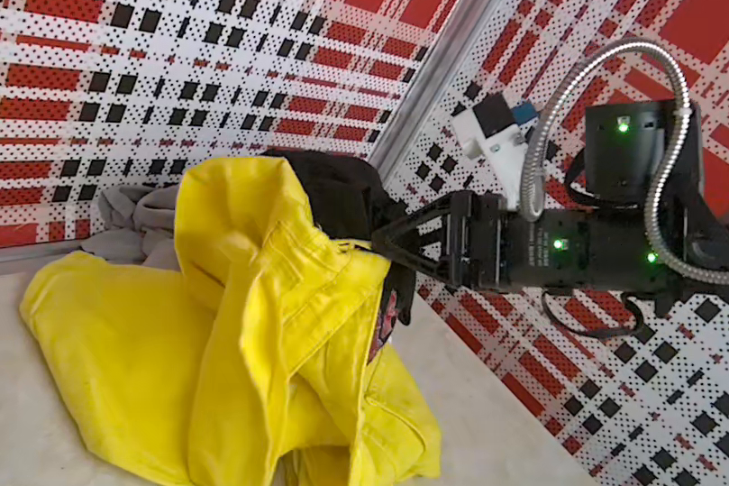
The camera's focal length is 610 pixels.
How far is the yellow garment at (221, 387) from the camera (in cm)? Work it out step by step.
Physical span ≈ 25.2 cm
Edge pixels: (111, 462), (382, 280)
Apparent span = √((382 - 111)² + (462 - 280)²) = 326 px
Distance = focal length × physical span / apparent span = 610 × 25.2 / 326 = 47.2 cm
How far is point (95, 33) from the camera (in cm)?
55.3
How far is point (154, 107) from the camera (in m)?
0.658
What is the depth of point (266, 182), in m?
0.452
